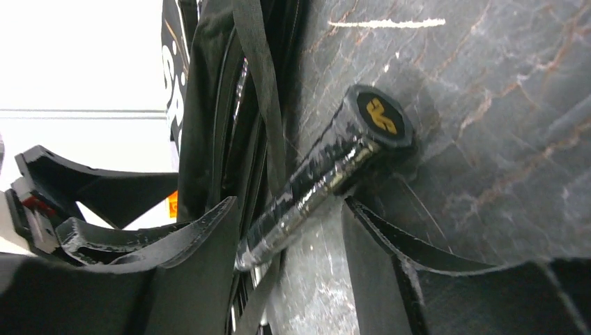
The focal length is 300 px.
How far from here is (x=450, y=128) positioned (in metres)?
0.10

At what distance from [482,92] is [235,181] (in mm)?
184

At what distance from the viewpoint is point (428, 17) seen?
106mm

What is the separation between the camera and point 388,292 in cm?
7.8

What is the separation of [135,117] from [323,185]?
0.86 metres

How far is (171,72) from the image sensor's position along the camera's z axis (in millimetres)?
537

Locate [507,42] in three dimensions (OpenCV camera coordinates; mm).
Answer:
(60, -36, 84)

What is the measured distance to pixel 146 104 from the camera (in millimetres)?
826

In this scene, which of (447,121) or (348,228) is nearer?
(447,121)

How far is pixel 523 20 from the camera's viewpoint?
0.08m

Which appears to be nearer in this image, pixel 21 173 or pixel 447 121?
pixel 447 121

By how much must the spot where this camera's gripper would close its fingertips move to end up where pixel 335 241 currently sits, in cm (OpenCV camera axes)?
(2.4, 2.3, 1.5)

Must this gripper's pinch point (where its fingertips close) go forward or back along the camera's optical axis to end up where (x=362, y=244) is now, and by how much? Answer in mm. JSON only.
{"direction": "back", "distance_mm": 41}

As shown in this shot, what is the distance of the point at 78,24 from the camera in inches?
20.72

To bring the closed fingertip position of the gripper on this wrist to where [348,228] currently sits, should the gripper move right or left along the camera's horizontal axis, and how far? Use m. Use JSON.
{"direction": "right", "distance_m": 0.026}

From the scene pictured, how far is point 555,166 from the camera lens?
3.03 inches

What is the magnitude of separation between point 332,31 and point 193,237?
0.12m

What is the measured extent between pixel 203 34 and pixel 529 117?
205mm

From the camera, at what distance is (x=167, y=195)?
0.29m

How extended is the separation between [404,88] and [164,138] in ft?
2.82

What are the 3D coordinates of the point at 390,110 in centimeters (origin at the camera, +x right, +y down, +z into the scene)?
(3.6, -2.2, 11.3)

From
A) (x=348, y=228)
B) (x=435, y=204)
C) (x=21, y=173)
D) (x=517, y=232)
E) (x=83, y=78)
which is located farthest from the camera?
(x=83, y=78)

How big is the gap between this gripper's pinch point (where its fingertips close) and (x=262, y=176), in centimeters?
7.7

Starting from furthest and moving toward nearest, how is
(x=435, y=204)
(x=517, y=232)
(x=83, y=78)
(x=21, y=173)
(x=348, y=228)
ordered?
(x=83, y=78) → (x=21, y=173) → (x=348, y=228) → (x=435, y=204) → (x=517, y=232)

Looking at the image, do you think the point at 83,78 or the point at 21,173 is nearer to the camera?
the point at 21,173

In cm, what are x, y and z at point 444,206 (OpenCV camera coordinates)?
(5.3, 1.4, 10.6)
